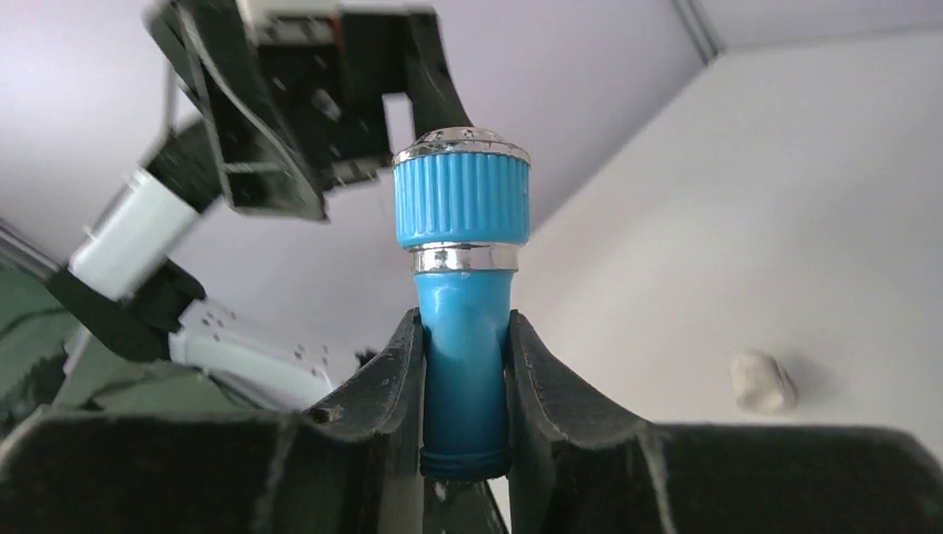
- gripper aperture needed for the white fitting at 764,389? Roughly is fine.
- About 4 cm.
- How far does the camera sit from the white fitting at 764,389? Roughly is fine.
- About 34 cm.
